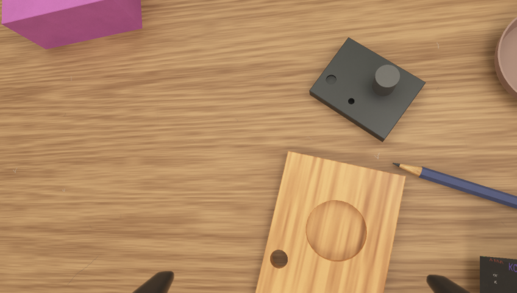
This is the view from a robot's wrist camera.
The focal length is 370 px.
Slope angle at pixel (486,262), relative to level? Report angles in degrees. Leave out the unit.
77
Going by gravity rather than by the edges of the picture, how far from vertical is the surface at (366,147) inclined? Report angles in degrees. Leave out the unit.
90
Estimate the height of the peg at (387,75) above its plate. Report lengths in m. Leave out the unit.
0.02
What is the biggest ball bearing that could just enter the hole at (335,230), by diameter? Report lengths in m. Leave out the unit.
0.05
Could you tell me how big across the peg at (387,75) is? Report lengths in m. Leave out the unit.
0.02
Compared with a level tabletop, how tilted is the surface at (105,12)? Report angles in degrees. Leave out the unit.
90
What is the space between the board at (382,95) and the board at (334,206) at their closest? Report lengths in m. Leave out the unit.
0.03
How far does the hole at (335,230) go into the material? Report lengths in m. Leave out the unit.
0.01
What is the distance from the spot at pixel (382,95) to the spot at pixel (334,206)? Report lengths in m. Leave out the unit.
0.10
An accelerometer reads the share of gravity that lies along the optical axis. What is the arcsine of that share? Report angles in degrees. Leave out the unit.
75
